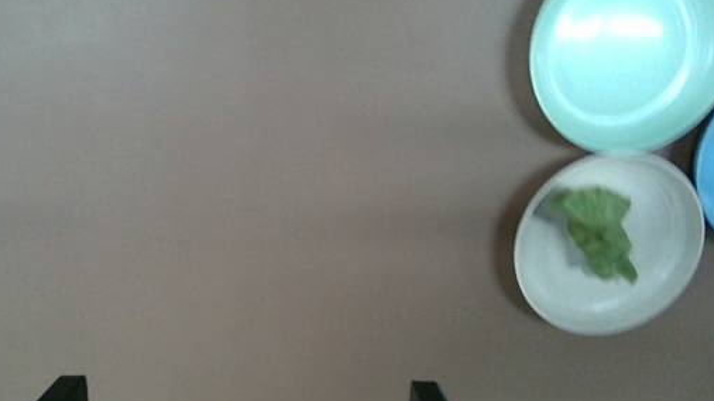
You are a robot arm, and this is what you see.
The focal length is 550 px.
Operator: Hey, how wide's the beige plate at (663,284)?
Robot: 19.8 cm.
Operator: Please tell me the depth of the pale mint-green plate at (628,38) as seen from the camera.
Robot: 52.8 cm.
Operator: How far is the pale mint-green plate at (628,38) away from the beige plate at (663,284)?
Robot: 26.4 cm.
